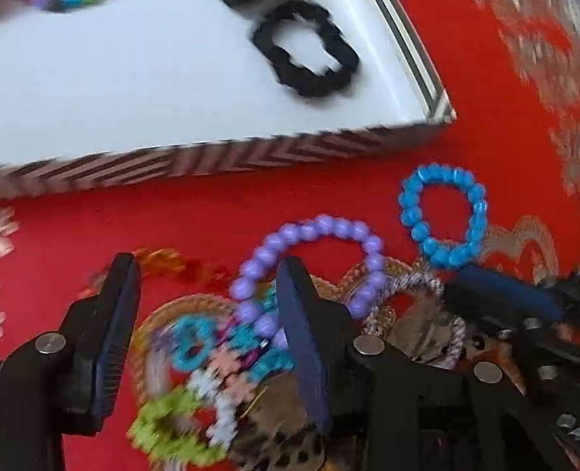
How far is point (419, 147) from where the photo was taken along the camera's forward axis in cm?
23.3

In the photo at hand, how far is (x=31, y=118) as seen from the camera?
15.7 cm

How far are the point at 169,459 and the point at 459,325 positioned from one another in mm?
141

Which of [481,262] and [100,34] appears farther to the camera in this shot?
[481,262]

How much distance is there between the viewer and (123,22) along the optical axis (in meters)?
0.185

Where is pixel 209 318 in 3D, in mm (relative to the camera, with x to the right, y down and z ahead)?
(-32, 35, 166)

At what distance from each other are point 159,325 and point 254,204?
0.226 feet

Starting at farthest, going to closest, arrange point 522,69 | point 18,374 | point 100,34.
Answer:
1. point 522,69
2. point 100,34
3. point 18,374

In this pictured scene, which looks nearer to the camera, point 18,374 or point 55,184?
point 18,374

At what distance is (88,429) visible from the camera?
0.066 metres

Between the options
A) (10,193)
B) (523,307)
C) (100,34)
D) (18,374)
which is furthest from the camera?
(100,34)

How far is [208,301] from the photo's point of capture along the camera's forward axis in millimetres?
169

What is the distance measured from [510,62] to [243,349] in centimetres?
32.3

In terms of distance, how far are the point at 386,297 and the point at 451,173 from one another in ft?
0.283

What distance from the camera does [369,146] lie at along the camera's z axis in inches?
7.77

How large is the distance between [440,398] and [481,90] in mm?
266

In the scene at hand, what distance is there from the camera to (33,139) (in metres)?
0.156

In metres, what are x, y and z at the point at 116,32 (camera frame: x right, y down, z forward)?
(-0.088, -0.105, 0.182)

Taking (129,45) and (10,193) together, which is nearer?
(10,193)

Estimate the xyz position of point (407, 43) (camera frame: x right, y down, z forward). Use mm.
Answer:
(72, -106, 214)

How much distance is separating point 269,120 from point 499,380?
161mm

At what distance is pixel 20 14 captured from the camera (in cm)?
16.4

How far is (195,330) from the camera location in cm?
16.3
